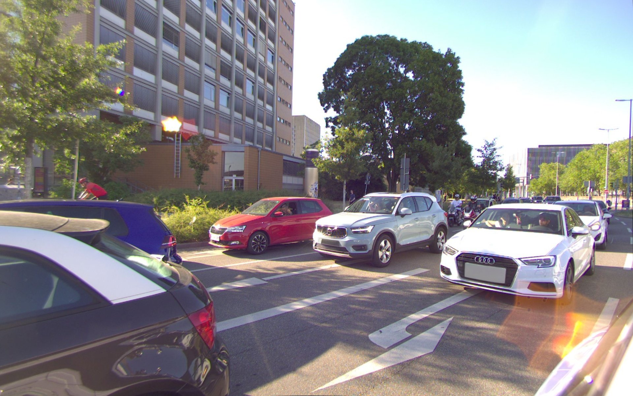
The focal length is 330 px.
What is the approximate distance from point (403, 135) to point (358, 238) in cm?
3034

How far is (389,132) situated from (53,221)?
1335 inches

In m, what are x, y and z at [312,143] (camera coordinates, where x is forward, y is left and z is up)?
(26.99, -0.01, 4.02)

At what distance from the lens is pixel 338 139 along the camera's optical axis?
624 inches

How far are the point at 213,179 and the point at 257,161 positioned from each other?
4054 mm

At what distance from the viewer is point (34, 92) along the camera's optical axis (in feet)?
26.0

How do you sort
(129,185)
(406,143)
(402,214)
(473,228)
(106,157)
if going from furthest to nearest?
(406,143), (129,185), (106,157), (402,214), (473,228)

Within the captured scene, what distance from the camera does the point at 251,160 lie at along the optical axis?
90.9ft

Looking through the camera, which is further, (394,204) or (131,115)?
(131,115)

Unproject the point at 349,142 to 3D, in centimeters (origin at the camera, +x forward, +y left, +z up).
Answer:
(1442, -167, 218)

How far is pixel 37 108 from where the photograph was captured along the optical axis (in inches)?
296

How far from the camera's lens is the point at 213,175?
2797 cm

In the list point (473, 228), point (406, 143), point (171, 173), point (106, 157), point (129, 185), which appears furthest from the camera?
point (406, 143)

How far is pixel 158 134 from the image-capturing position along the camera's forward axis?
3323 centimetres

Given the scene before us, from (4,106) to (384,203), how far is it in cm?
913

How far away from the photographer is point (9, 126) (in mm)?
6995

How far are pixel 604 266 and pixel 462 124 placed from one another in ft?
94.3

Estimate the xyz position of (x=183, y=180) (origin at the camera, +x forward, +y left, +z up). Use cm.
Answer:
(2856, 1125, 118)

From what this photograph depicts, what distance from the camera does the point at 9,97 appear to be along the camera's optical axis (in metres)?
6.99

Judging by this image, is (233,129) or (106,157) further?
(233,129)

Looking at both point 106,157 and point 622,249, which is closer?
point 622,249

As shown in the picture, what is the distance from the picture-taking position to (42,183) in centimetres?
2421

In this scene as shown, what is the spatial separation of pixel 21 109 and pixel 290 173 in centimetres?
2763
